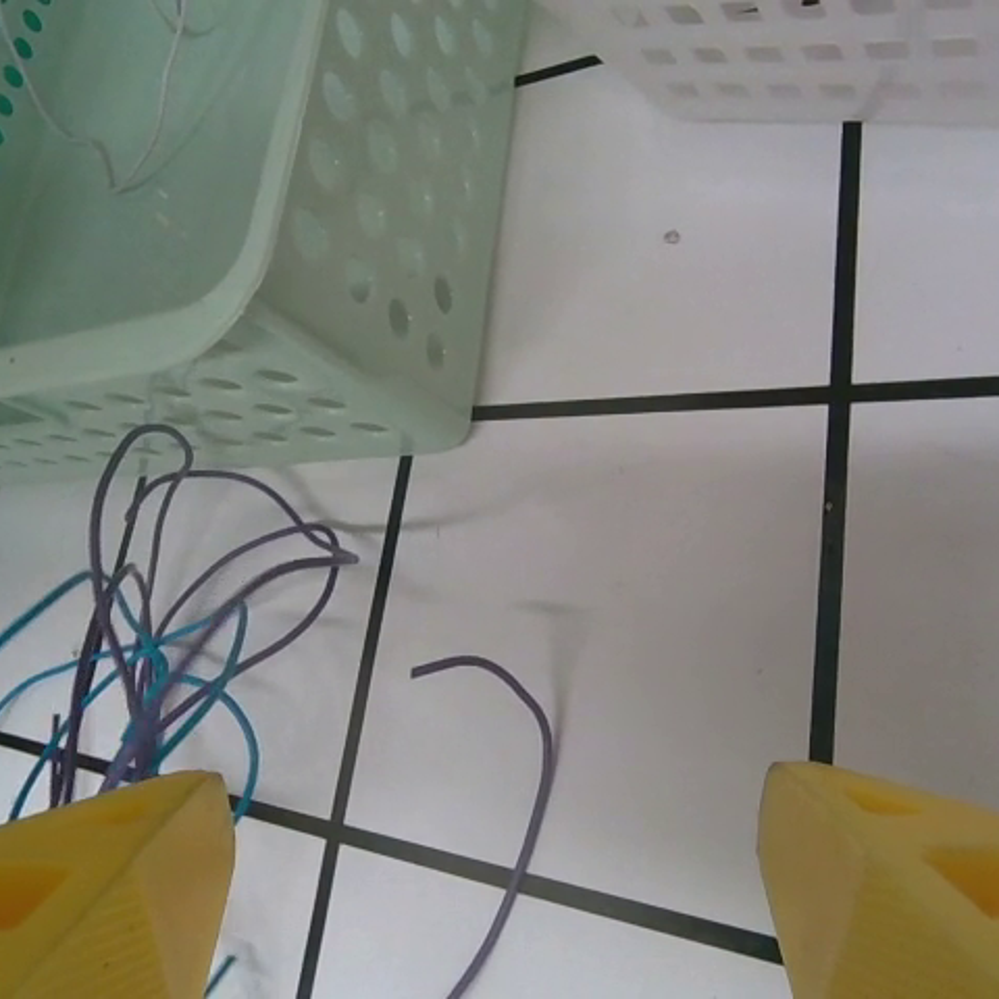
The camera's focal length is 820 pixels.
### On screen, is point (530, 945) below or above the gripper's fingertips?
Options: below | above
below

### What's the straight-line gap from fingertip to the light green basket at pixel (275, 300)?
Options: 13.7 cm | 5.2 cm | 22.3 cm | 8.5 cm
8.5 cm

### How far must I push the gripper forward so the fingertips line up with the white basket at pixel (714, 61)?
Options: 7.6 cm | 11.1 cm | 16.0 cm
11.1 cm

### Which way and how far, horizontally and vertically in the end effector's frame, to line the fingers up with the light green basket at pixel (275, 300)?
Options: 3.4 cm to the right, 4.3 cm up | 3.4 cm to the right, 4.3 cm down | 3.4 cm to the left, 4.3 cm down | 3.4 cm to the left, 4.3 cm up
3.4 cm to the left, 4.3 cm up

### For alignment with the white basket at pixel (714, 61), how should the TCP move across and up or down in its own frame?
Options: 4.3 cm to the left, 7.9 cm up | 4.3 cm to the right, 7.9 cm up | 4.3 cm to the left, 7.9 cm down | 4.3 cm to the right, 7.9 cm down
4.3 cm to the right, 7.9 cm up

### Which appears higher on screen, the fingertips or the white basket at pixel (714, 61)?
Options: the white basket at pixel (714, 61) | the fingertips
the white basket at pixel (714, 61)

